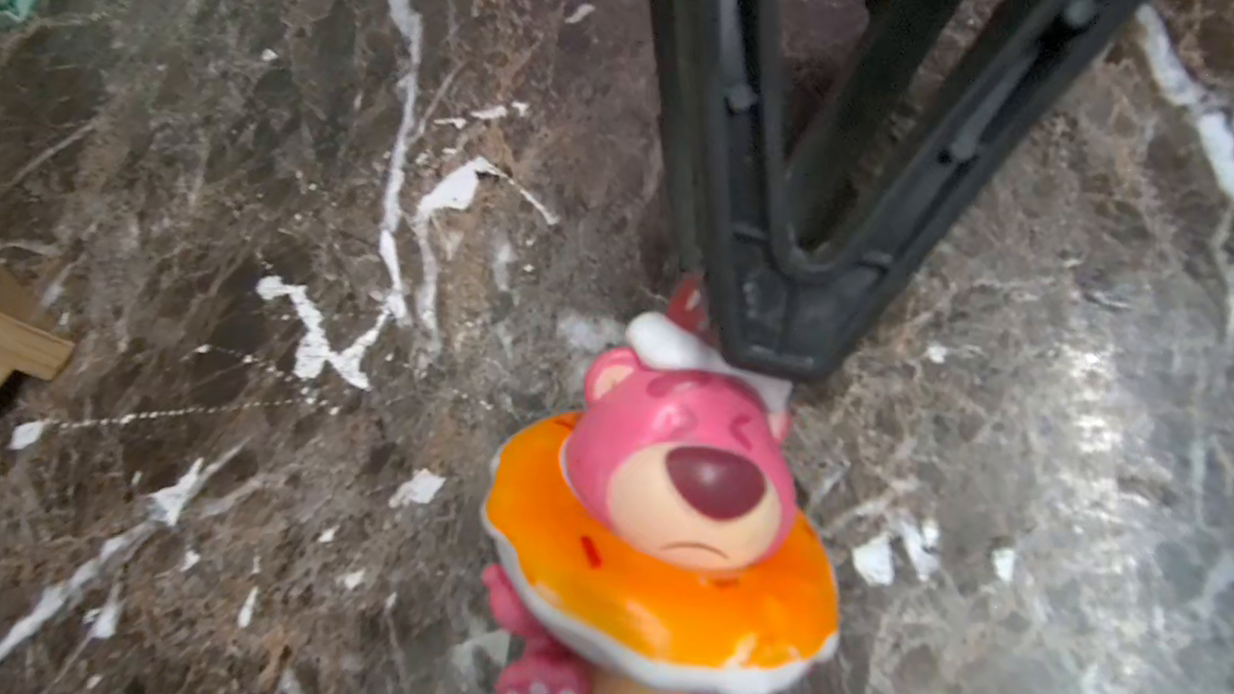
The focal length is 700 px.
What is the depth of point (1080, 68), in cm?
7.4
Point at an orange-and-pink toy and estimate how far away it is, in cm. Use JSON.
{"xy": [662, 588], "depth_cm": 8.8}
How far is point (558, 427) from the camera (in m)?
0.113
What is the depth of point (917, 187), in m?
0.082
